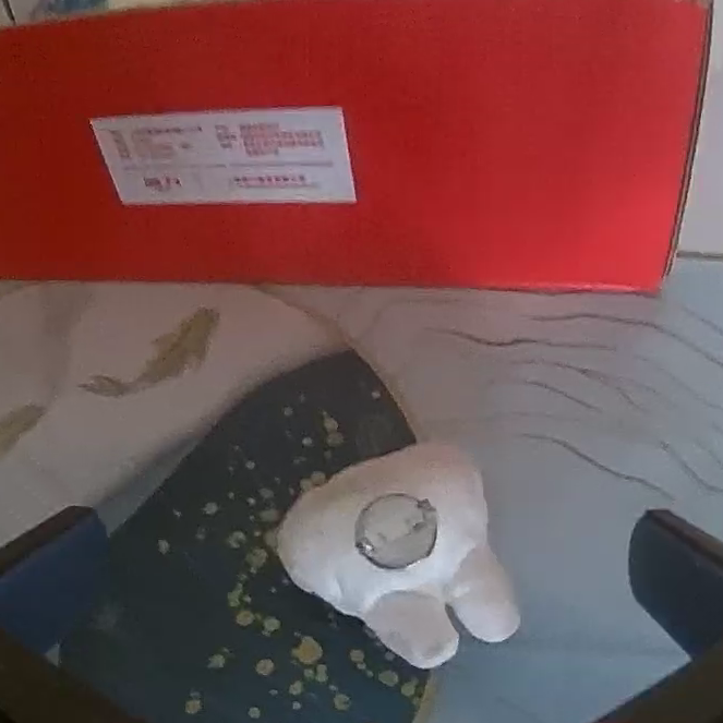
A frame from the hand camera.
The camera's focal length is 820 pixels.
[request] Would it be a mistake to say the red box located at (303, 139) is bigger than the white figurine?
[reply] no
[request] If someone claimed the white figurine is smaller than the red box located at (303, 139), would they be in error?
[reply] no
